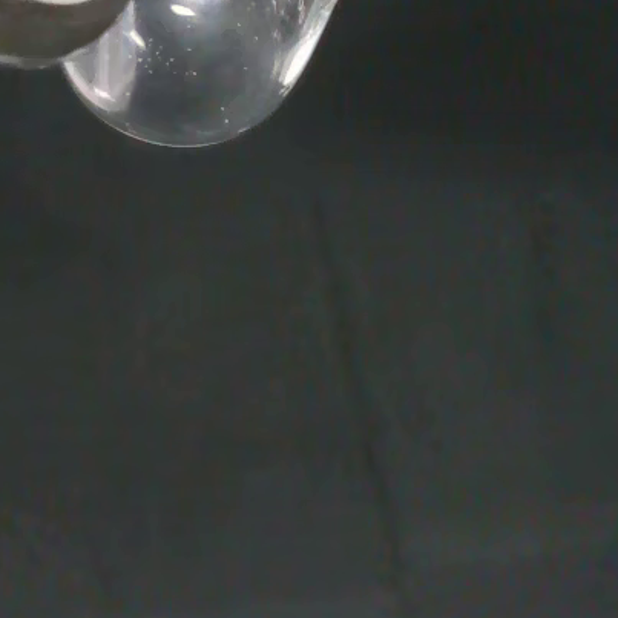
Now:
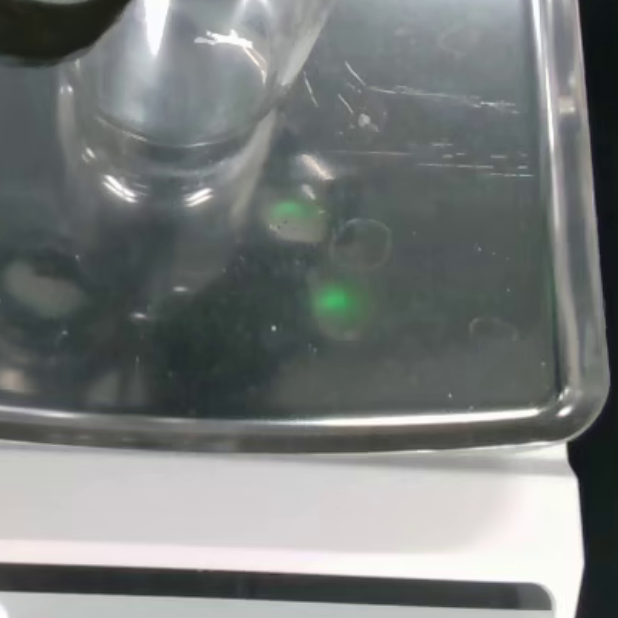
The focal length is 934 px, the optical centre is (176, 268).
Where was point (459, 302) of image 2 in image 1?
out of view
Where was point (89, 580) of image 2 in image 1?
out of view
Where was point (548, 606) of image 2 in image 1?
out of view
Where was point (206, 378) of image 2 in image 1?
out of view
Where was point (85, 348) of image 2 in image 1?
out of view
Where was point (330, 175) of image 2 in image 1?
out of view
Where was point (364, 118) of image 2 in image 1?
out of view
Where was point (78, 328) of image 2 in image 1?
out of view
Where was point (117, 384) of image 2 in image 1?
out of view
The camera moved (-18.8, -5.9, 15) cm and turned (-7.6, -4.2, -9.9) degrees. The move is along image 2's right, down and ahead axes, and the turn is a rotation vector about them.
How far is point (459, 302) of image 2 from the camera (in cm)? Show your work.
Same point in image 1: out of view, so can't triangulate
Estimated depth ≈ 18.8 cm
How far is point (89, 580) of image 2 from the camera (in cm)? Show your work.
Same point in image 1: out of view, so can't triangulate
Estimated depth ≈ 18.4 cm
